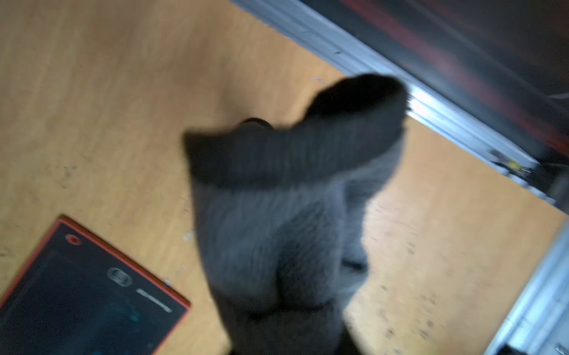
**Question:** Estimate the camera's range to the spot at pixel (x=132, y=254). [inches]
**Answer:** 7.6

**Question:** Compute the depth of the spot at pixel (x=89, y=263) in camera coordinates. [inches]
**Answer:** 7.5

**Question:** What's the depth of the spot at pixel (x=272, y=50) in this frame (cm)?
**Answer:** 17.9

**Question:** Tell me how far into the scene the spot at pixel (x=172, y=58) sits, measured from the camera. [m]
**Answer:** 0.174

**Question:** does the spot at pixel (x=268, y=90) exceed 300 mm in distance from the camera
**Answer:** no

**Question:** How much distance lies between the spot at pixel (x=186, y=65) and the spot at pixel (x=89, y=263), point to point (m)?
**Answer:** 0.198

